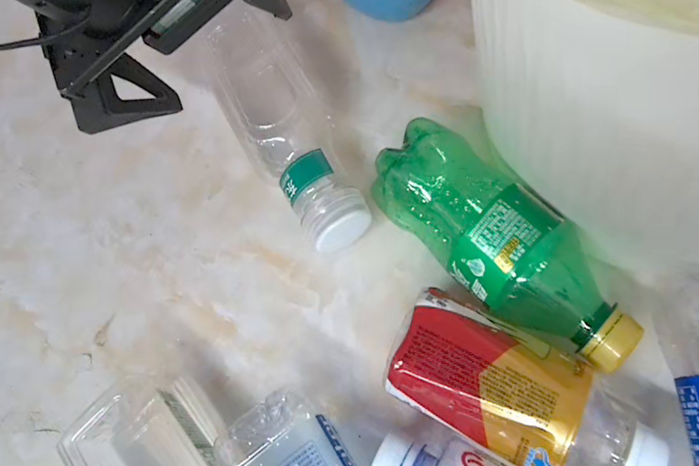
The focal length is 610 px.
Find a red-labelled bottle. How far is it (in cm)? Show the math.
Pixel: (495, 390)
Edges: (502, 458), (560, 351)
Apparent size = sqrt((560 - 502)**2 + (458 - 351)**2) = 122 px
Actual size ~ 5.5 cm
Depth = focal length * actual size / apparent size = 610 * 5.5 / 122 = 27.5 cm
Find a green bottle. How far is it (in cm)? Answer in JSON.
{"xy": [495, 228], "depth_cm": 31.3}
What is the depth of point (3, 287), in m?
0.43
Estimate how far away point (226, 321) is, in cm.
39.1
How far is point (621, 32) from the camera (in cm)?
17.3
